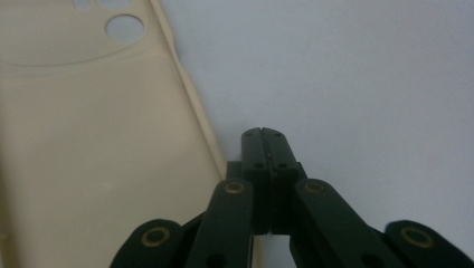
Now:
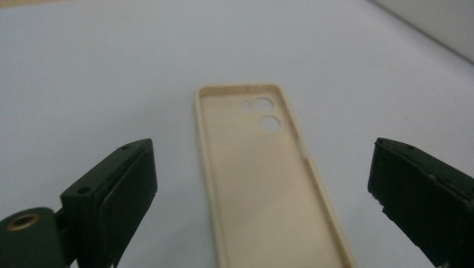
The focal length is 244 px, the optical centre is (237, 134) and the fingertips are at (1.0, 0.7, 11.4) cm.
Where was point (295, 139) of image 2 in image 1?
[168, 49]
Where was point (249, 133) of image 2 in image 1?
[87, 48]
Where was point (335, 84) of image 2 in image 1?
out of view
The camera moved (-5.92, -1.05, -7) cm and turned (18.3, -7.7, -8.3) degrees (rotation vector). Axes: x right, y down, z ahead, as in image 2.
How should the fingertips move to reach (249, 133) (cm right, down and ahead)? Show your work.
Match in image 1: (87, 48)
Lens distortion: small
Without the rotation = (87, 48) rotated by (-18.3, 7.7, 8.3) degrees = (144, 116)
Parallax in x = 144 - 249 = -105 px
Pixels from centre = 144 - 237 = -93 px
Depth = (focal length * move right - pixels from centre * move ahead) / parallax = (244 * (-5.92) - (-93) * (-7)) / (-105) = (-1444.48 - 651) / (-105) = -2095.48 / (-105) = 20.0 cm
Right of the camera = (x - centre x) * depth / focal length = (249 - 237) * 20.0 / 244 = 1.0 cm
Down from the camera = (y - centre y) * depth / focal length = (133 - 134) * 20.0 / 244 = -0.1 cm
Offset = (right, down, depth) - fingertips = (1.0, -0.1, 20.0) - (1.0, 0.7, 11.4) = (0.0, -0.8, 8.6) cm
Between the fingers? no
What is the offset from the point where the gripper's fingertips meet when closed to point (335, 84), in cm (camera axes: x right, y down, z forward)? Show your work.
Match in image 1: out of view, so can't triangulate
Depth by eye: about 25.9 cm
Right of the camera = (x - centre x) * depth / focal length = (335 - 237) * 25.9 / 244 = 10.4 cm
Down from the camera = (y - centre y) * depth / focal length = (84 - 134) * 25.9 / 244 = -5.3 cm
Offset = (right, down, depth) - fingertips = (10.4, -5.3, 25.9) - (1.0, 0.7, 11.4) = (9.4, -6.0, 14.5) cm
Between the fingers? no
